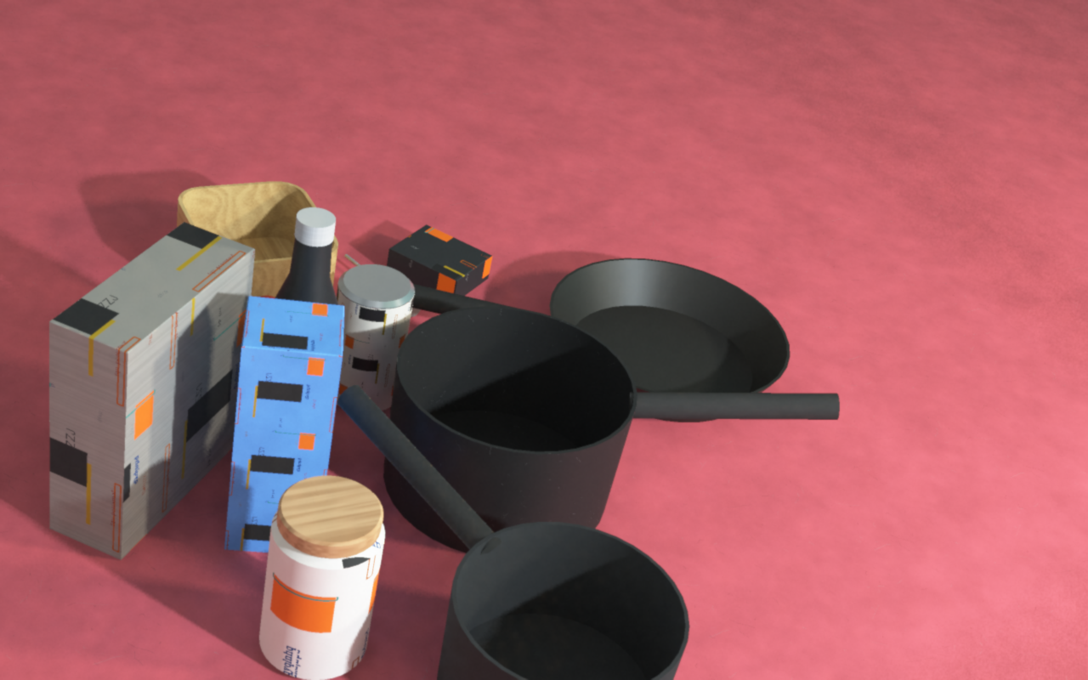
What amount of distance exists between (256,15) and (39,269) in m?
0.67

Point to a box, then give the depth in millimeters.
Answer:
[439, 261], 1524 millimeters

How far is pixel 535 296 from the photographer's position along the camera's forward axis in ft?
5.11

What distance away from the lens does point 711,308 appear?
1.57m

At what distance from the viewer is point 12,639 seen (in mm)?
1068

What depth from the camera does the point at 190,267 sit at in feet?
3.73

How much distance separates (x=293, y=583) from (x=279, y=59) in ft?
3.36

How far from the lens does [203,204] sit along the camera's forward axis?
149.5 cm

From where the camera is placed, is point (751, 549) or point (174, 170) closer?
point (751, 549)

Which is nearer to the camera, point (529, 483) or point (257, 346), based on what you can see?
point (257, 346)

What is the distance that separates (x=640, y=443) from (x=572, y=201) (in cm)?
43.7

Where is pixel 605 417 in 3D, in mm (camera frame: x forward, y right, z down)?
(1314, 54, 68)

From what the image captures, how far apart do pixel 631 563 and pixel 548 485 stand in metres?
0.10

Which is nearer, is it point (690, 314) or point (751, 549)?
point (751, 549)

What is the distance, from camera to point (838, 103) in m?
2.11

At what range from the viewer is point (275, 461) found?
113.1 cm

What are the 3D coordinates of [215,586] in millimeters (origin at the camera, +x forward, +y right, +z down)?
(1145, -249, 187)

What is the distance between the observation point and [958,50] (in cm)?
236.0
